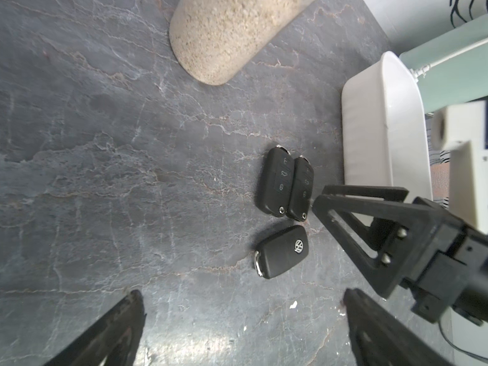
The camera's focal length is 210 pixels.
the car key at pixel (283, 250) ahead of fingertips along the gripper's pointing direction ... 8.8 centimetres
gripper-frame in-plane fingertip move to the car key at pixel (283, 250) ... 3.7 centimetres to the right, 6.0 centimetres down
